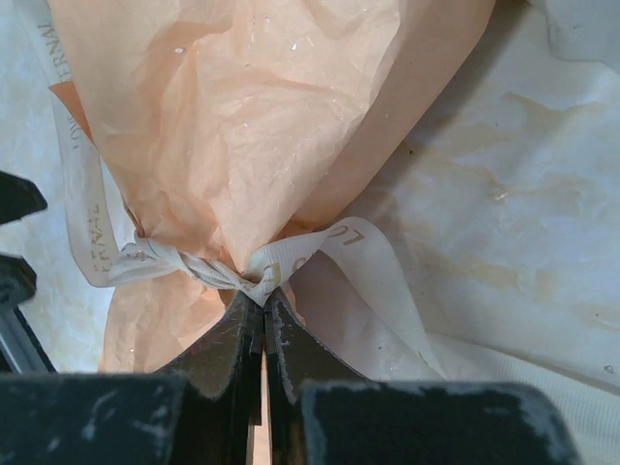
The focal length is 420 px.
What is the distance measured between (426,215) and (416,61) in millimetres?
63

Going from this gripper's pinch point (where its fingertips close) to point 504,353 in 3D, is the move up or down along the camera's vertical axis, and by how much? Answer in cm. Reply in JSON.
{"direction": "down", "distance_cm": 2.2}

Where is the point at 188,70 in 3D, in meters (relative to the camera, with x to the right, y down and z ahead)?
(-0.038, -0.050, 0.127)

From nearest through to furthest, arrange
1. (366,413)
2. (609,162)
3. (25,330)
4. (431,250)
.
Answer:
(366,413) → (609,162) → (431,250) → (25,330)

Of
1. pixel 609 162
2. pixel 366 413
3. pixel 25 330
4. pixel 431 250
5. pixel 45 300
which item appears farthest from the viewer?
pixel 25 330

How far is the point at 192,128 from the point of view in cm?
13.1

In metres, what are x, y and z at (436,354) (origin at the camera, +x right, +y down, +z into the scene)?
(0.049, 0.047, 0.166)

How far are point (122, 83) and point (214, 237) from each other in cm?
5.8

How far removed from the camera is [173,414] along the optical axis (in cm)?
3.2

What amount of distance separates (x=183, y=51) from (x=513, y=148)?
0.115m

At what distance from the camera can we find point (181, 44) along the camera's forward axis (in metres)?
0.122

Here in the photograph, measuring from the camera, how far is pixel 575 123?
14.2 centimetres

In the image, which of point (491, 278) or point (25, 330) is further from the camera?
point (25, 330)

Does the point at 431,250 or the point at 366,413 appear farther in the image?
the point at 431,250

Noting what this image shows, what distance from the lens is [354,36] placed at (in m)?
0.105

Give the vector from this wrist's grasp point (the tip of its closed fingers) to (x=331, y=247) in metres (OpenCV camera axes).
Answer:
(0.025, -0.016, 0.017)

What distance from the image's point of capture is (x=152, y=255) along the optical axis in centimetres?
15.5

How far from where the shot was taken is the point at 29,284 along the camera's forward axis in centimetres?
11.3

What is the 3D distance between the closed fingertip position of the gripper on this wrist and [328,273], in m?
0.046

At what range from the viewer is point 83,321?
0.280m

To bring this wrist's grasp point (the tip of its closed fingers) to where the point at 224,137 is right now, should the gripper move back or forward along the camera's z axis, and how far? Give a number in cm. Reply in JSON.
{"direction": "back", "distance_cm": 2.4}

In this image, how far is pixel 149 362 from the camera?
172mm

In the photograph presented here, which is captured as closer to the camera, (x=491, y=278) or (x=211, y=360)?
(x=211, y=360)

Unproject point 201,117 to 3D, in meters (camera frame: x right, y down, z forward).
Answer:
(-0.034, -0.035, 0.127)

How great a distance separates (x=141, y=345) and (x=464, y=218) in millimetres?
140

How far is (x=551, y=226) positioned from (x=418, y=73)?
69 millimetres
